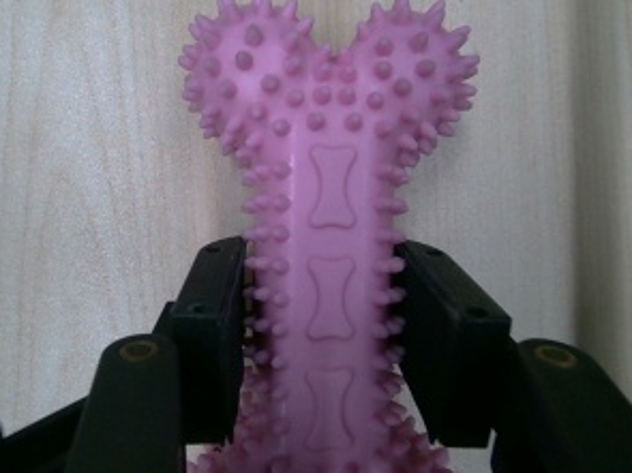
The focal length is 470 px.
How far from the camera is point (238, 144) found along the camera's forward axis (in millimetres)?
77

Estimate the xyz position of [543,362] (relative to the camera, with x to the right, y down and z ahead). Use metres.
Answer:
(0.031, 0.017, 0.066)

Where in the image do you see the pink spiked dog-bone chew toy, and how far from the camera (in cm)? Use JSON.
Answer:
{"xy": [333, 272], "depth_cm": 7.3}

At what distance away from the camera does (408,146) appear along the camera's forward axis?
3.02 inches

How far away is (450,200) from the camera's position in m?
0.12

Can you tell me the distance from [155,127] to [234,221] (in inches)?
1.18

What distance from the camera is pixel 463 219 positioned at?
0.12m

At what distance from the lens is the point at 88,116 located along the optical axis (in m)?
0.11

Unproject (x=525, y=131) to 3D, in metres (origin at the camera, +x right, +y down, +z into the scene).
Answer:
(0.052, -0.026, 0.122)

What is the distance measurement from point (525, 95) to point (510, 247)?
0.126 ft

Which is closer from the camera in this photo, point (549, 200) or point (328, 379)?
point (328, 379)

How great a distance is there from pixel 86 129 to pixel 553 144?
11.6 cm

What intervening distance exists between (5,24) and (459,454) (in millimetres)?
143

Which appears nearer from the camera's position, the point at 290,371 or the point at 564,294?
the point at 290,371

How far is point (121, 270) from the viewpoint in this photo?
10.9 centimetres

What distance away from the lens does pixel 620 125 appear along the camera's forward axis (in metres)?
0.12

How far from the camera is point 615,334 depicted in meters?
0.12
